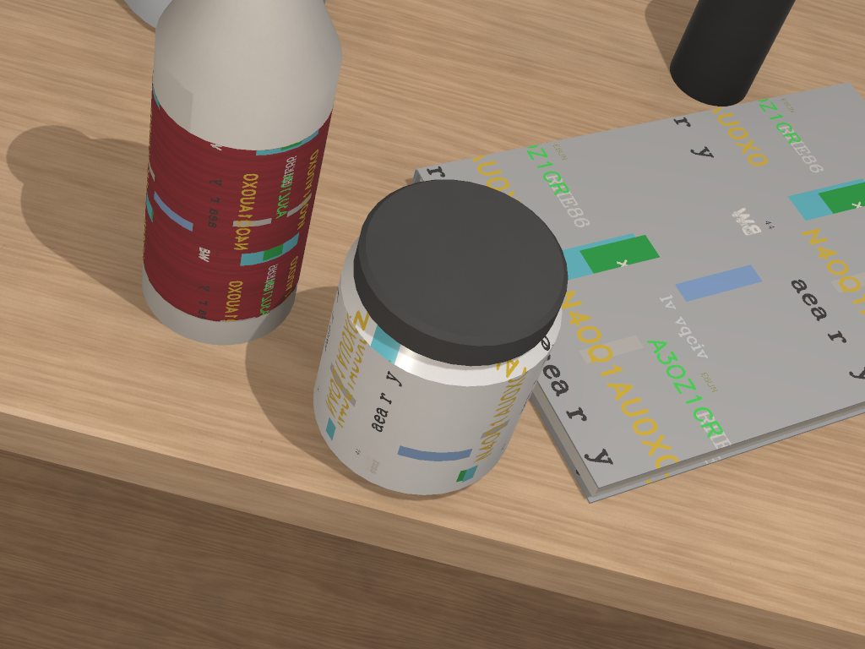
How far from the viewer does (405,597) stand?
45.83 inches

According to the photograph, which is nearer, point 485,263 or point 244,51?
point 244,51

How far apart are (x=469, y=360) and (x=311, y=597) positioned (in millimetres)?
757

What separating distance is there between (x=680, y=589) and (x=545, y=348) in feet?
0.378

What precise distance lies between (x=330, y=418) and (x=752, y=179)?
0.812 feet

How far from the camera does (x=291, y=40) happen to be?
0.418 meters

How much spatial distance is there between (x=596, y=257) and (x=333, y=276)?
11.1 centimetres

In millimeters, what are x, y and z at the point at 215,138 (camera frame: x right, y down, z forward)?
(-69, -59, 434)

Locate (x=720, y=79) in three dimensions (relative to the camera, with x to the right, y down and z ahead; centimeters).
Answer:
(13.8, -11.7, 65.2)

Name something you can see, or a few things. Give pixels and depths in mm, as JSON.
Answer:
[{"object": "book", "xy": [698, 281], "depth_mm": 575}]

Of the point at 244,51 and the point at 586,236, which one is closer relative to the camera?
the point at 244,51

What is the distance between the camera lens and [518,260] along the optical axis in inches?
17.61

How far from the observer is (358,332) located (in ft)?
1.449

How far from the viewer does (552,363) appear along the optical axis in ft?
1.746

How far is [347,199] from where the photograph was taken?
579 millimetres

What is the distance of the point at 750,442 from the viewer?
1.766 feet

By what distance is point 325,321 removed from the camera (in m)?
0.538

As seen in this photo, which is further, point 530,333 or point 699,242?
point 699,242
